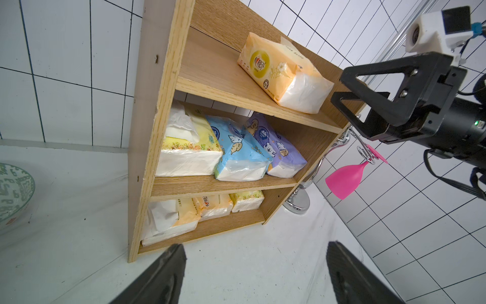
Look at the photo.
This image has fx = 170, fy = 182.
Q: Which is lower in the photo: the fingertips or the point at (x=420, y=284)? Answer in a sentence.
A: In the photo, the point at (x=420, y=284) appears lower than the fingertips.
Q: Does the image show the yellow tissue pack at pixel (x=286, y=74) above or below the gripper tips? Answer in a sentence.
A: In the image, the yellow tissue pack at pixel (x=286, y=74) is above the gripper tips.
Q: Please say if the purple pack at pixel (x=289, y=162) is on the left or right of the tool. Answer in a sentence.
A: Measured against the claw, the purple pack at pixel (x=289, y=162) lies right.
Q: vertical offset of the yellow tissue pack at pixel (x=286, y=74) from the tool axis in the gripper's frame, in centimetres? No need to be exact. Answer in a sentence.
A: The TCP, moving up or down in the tool frame to center on the yellow tissue pack at pixel (x=286, y=74), needs to go 7 cm up.
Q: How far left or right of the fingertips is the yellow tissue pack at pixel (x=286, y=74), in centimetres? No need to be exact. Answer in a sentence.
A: The left/right gap between the gripper fingers and the yellow tissue pack at pixel (x=286, y=74) measures 4 cm to the right.
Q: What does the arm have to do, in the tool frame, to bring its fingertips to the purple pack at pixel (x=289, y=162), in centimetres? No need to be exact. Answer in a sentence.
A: Move the gripper 8 cm to the right, 8 cm down and 24 cm forward.
